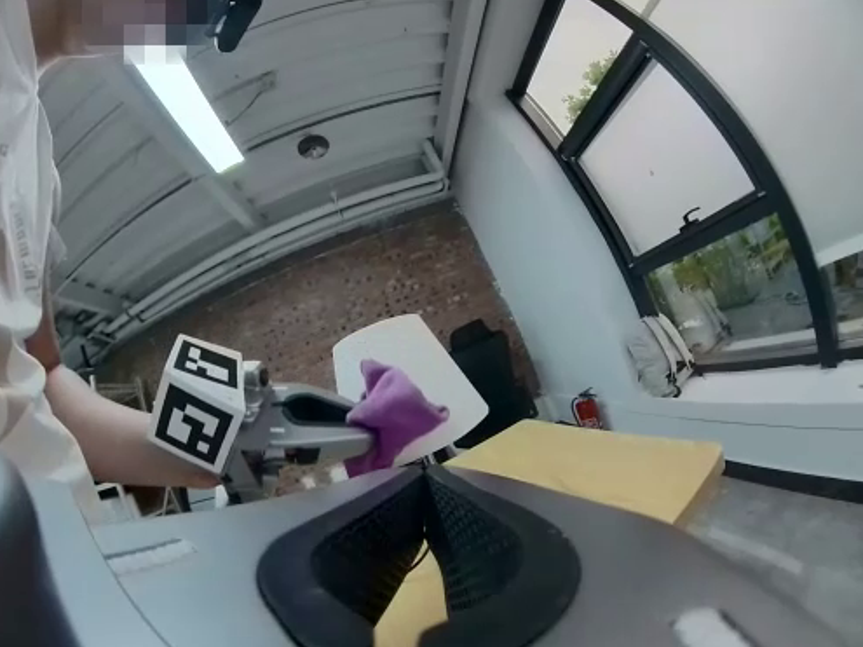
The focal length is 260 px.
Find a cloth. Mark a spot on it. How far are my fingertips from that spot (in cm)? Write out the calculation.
Where the fingertips would meet: pixel (410, 461), depth ~ 10.7 cm
Cloth: pixel (393, 410), depth ~ 24.4 cm
Ahead = object depth - fingertip depth = 24.4 - 10.7 = 13.7 cm
Right of the fingertips ~ -2.5 cm
Down from the fingertips ~ 1.7 cm
Distance = sqrt(ahead**2 + right**2 + down**2) = sqrt(13.7**2 + (-2.5)**2 + 1.7**2) = 14.0 cm
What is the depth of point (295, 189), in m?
2.065
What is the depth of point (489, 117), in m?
1.493
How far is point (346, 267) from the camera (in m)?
2.398
